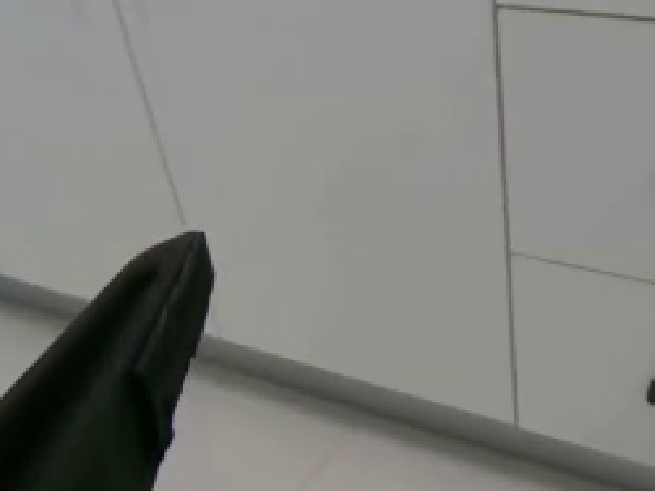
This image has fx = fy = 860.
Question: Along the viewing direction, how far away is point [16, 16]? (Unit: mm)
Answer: About 974 millimeters.

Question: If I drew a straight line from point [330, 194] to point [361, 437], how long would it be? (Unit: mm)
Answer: About 319 millimeters.

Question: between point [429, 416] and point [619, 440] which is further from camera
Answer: Point [429, 416].

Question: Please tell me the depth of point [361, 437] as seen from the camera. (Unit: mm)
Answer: About 1001 millimeters.

